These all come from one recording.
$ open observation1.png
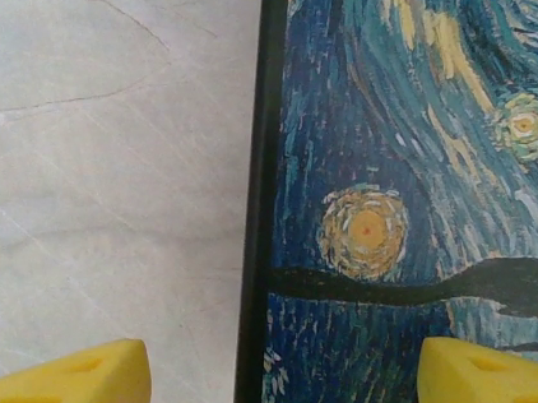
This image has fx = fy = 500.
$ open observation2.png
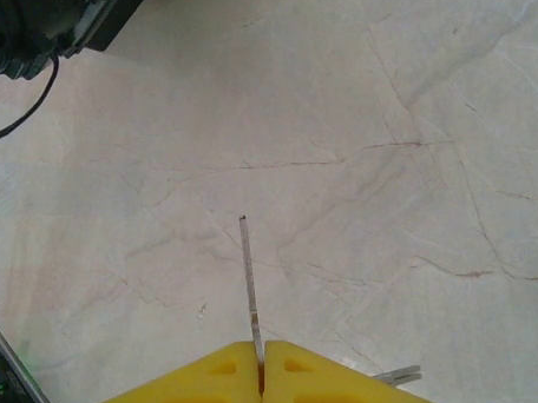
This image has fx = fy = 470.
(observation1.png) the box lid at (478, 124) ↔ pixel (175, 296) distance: 12.0 cm
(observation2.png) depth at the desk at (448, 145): 17.8 cm
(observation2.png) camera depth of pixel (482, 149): 16.9 cm
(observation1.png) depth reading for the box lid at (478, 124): 8.9 cm
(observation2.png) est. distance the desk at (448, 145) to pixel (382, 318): 7.5 cm
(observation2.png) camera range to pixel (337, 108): 21.3 cm
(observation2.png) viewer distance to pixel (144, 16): 33.4 cm
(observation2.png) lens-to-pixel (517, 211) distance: 16.0 cm
